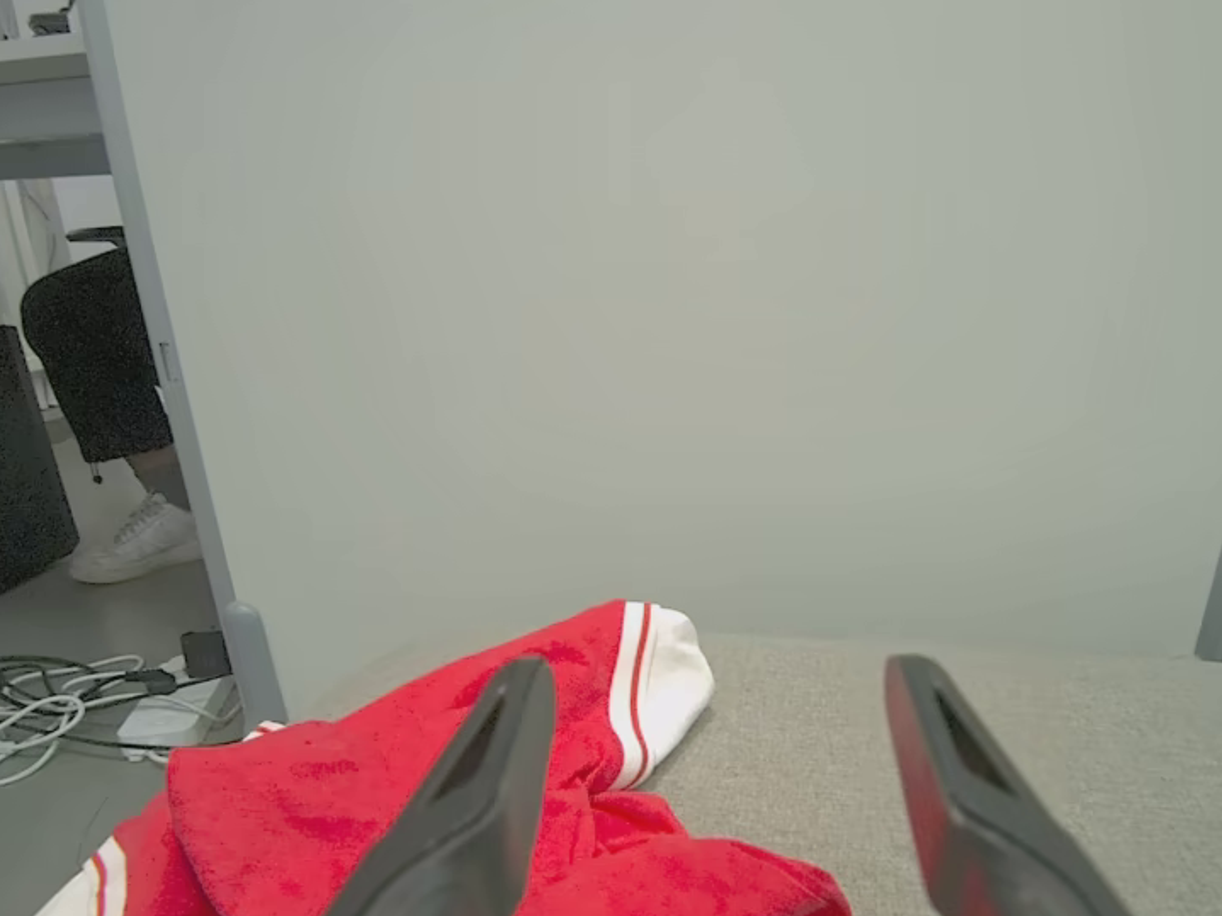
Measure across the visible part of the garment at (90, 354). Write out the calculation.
Physical size ≈ 30.5 cm
Opposite edges: (69, 265), (115, 457)
Size in the image = √((115 − 69)² + (457 − 265)²) = 197 px
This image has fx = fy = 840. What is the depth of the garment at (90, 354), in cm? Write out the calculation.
Depth = focal length × physical size ÷ size in the image = 840 × 30.5 ÷ 197 = 130.1 cm
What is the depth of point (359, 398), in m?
0.775
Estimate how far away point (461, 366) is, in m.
0.750
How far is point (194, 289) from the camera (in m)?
0.751
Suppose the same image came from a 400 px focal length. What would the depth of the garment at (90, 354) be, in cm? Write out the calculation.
Depth = focal length × physical size ÷ size in the image = 400 × 30.5 ÷ 197 = 61.9 cm
